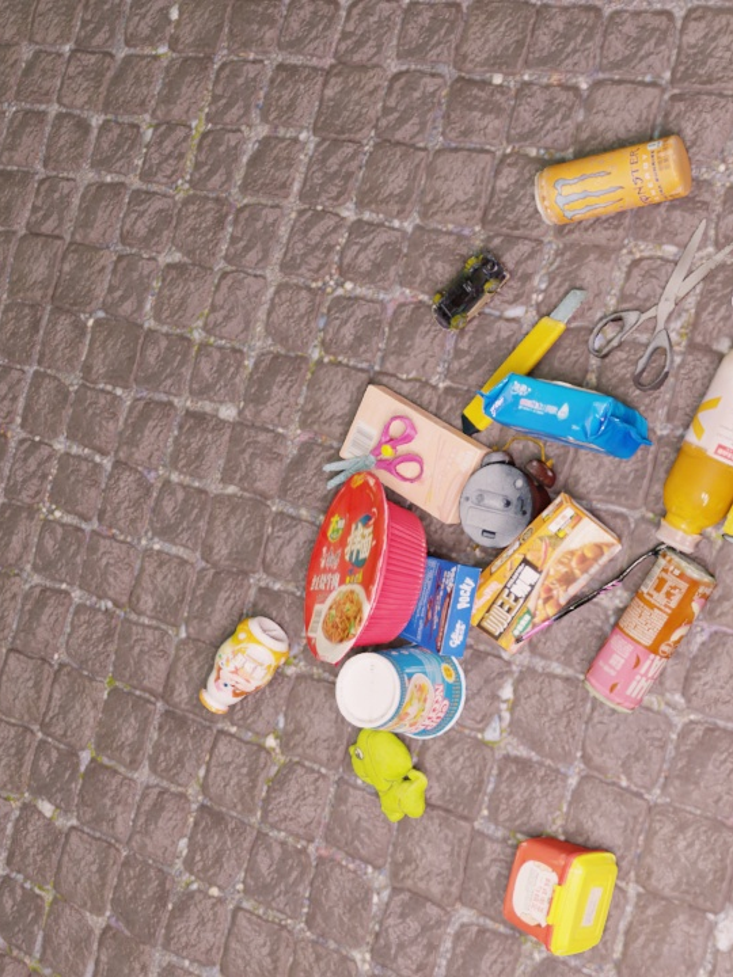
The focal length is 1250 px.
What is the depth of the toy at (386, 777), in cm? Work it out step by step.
Edges: (359, 731), (420, 816)
Actual span ≈ 10.4 cm
Apparent span = √((420 − 359)² + (816 − 731)²) = 105 px
Depth = focal length × actual span ÷ apparent span = 1250 × 10.4 ÷ 105 = 123.8 cm
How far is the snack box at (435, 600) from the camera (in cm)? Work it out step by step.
Edges: (454, 561), (428, 650)
Actual span ≈ 8.9 cm
Apparent span = √((454 − 428)² + (650 − 561)²) = 93 px
Depth = focal length × actual span ÷ apparent span = 1250 × 8.9 ÷ 93 = 119.6 cm
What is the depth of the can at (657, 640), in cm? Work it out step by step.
Edges: (693, 561), (604, 703)
Actual span ≈ 15.2 cm
Apparent span = √((693 − 604)² + (703 − 561)²) = 168 px
Depth = focal length × actual span ÷ apparent span = 1250 × 15.2 ÷ 168 = 113.1 cm
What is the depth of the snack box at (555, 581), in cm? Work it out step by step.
Edges: (480, 630), (594, 516)
Actual span ≈ 15.2 cm
Apparent span = √((594 − 480)² + (630 − 516)²) = 161 px
Depth = focal length × actual span ÷ apparent span = 1250 × 15.2 ÷ 161 = 118.0 cm
